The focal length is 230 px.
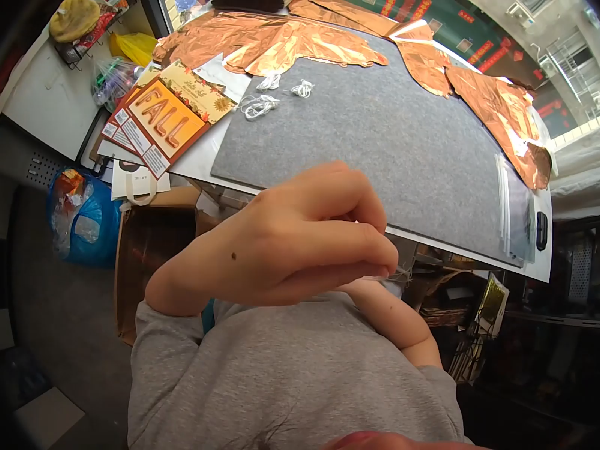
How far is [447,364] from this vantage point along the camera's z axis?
1.924 ft

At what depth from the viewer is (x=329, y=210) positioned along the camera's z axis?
11.9cm

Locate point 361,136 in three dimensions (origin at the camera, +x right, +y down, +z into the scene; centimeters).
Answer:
(9.4, -13.6, 32.7)

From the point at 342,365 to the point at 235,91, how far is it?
1.422ft

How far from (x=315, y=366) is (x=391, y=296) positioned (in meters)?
0.173

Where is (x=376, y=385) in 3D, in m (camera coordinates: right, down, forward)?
(0.086, 0.186, 0.207)

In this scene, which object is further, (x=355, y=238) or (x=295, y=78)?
(x=295, y=78)

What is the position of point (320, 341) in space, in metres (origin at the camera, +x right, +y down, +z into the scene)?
(0.025, 0.151, 0.269)

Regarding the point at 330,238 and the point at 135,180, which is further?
the point at 135,180

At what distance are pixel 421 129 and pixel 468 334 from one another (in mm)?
745

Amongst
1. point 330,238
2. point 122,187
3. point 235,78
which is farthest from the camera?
point 122,187

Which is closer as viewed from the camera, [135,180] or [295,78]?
[295,78]

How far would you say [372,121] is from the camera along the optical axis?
334mm

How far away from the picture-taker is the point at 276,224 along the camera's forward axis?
0.357 feet

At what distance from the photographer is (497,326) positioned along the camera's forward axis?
1.925ft

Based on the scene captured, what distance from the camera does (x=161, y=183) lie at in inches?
26.37

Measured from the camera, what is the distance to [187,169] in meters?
0.301

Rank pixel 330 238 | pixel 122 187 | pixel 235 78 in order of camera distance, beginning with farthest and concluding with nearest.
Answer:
pixel 122 187, pixel 235 78, pixel 330 238

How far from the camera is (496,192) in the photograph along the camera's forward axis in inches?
13.87

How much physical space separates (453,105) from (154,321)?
25.68 inches

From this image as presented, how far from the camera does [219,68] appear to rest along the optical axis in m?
0.326

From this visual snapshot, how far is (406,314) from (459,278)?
49.2 cm

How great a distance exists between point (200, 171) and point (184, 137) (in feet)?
0.205
